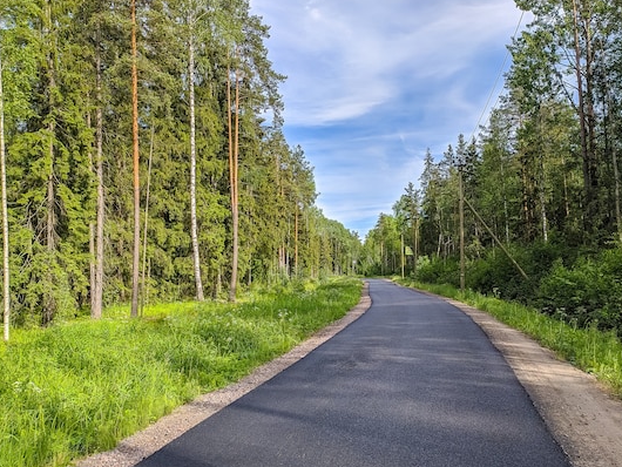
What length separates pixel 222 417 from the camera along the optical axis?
186 inches

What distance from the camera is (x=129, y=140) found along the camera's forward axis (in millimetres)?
19158

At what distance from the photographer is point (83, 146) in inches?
676

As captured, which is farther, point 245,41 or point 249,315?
point 245,41

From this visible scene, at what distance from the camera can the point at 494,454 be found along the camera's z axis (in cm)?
336

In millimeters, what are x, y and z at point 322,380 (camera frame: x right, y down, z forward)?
(172, 2217, 5972)

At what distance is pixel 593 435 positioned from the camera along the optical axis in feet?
12.4

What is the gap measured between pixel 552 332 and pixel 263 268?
1295 inches

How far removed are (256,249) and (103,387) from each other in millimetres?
29251

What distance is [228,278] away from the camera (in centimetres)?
2971

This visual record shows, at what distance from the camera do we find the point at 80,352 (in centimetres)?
688

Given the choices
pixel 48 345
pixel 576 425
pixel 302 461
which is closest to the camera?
pixel 302 461

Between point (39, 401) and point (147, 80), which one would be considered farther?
point (147, 80)

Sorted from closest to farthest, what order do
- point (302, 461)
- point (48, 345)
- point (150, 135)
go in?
point (302, 461)
point (48, 345)
point (150, 135)

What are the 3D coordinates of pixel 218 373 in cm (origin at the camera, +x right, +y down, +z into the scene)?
(-153, 235, 670)

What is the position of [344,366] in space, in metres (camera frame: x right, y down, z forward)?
(0.58, 2.28, 6.79)

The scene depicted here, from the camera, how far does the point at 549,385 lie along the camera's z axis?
18.0ft

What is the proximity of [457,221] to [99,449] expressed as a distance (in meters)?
42.7

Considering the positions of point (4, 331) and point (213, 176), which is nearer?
point (4, 331)

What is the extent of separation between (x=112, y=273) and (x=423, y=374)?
19.2 metres

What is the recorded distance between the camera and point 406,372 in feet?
20.3

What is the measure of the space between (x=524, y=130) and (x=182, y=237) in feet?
72.7

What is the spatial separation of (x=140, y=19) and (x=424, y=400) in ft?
59.9
